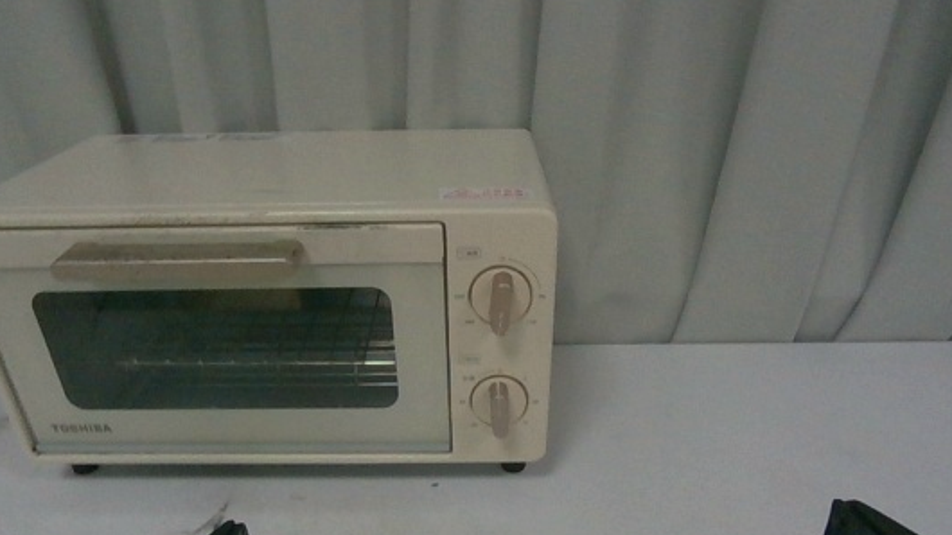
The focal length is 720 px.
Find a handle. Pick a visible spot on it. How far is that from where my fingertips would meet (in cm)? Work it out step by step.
Where the fingertips would meet: at (508, 526), depth: about 10.0 cm
Handle: at (110, 263), depth: about 38.8 cm
Ahead = object depth - fingertip depth = 38.8 - 10.0 = 28.8 cm
Right of the fingertips: about -19.4 cm
Down from the fingertips: about -7.9 cm
Distance = sqrt(ahead^2 + right^2 + down^2) = sqrt(28.8^2 + (-19.4)^2 + (-7.9)^2) = 35.6 cm
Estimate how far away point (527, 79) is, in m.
0.54
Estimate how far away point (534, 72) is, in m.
0.54
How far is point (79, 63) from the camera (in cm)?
51.8
